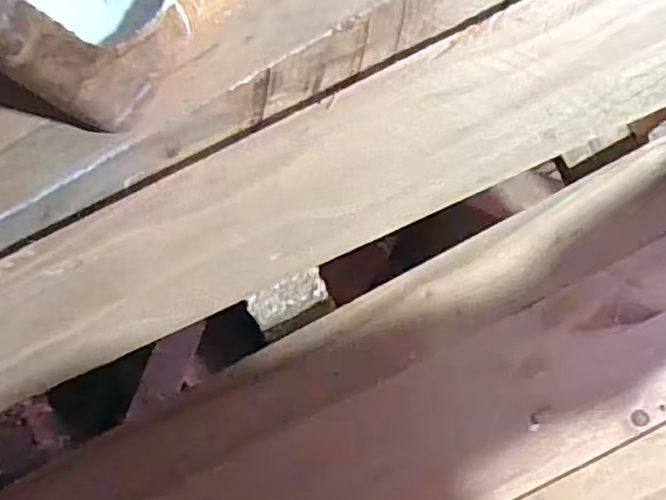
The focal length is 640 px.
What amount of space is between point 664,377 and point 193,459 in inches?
13.49

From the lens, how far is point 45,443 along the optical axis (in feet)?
1.706

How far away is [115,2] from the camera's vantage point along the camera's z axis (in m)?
0.460

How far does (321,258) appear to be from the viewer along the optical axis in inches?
18.27

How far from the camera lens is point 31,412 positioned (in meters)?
0.513

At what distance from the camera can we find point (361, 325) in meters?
0.453

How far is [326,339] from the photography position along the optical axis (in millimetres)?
455

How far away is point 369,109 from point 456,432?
0.755 feet

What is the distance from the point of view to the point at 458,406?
1.464ft

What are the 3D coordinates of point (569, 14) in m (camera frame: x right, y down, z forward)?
(0.153, -0.152, 0.435)

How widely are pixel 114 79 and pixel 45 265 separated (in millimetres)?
149

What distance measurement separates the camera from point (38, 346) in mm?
474

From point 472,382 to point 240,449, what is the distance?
17.7 cm

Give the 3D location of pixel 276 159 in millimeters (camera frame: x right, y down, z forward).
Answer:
(-39, -60, 445)

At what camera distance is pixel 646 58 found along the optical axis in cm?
44.3

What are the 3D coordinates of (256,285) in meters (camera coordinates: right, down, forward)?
(-0.056, 0.027, 0.468)

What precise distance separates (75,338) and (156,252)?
3.76 inches

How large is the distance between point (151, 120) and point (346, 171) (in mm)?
148
